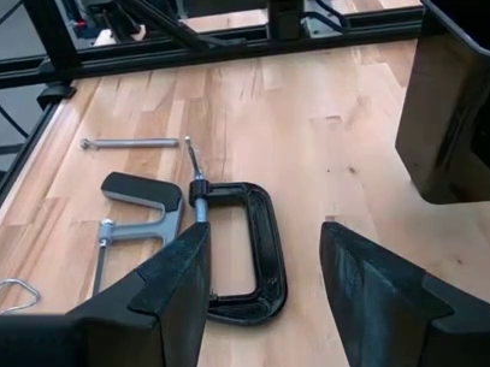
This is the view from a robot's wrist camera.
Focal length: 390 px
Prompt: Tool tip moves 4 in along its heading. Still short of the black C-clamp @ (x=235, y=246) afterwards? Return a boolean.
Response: true

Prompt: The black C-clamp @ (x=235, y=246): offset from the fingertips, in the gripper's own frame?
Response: 0.3 in to the left / 5.5 in down / 8.7 in forward

